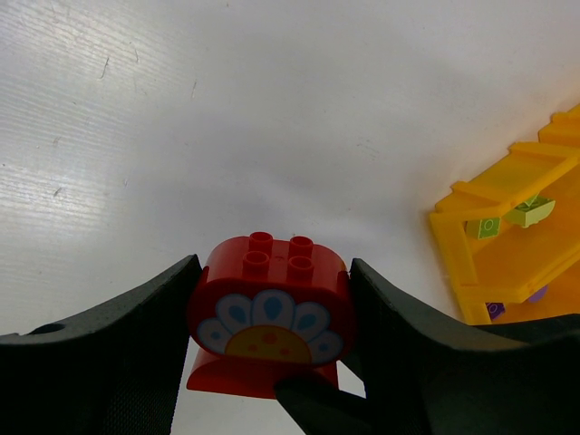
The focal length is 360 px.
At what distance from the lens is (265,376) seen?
14.0cm

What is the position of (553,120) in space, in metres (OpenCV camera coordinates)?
(0.322, -0.121, 0.427)

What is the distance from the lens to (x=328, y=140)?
0.337 metres

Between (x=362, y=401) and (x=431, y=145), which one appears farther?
(x=431, y=145)

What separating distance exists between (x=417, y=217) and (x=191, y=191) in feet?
0.824

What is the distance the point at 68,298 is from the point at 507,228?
50.2 cm

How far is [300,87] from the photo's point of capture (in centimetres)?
31.2

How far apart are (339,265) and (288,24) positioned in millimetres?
239

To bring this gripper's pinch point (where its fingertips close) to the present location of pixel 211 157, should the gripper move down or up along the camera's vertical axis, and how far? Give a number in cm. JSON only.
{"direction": "up", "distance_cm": 7.1}

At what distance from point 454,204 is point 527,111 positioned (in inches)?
5.96

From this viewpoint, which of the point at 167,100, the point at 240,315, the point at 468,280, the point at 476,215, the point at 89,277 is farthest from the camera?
the point at 468,280

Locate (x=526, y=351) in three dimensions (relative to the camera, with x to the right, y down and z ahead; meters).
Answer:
(0.029, 0.016, 0.043)

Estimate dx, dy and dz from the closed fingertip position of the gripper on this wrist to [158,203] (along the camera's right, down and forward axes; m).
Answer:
(-0.105, -0.032, 0.152)

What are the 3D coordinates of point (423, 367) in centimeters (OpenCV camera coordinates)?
(2.7, 2.9, 7.0)

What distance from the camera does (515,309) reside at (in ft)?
1.602

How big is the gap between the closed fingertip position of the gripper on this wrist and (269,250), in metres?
0.019

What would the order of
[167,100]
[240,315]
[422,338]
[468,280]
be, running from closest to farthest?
[422,338], [240,315], [167,100], [468,280]

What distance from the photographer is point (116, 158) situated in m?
0.279

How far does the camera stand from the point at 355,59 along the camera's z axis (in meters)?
0.321

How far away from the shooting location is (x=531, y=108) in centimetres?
41.1

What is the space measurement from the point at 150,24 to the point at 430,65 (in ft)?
0.847

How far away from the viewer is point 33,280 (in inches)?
11.30

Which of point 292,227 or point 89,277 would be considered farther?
point 292,227

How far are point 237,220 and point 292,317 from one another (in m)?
0.218

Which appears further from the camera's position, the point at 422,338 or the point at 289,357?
the point at 289,357

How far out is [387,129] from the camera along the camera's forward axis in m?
0.355

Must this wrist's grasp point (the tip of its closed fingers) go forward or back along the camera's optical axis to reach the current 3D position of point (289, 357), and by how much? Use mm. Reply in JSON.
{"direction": "back", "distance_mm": 19}
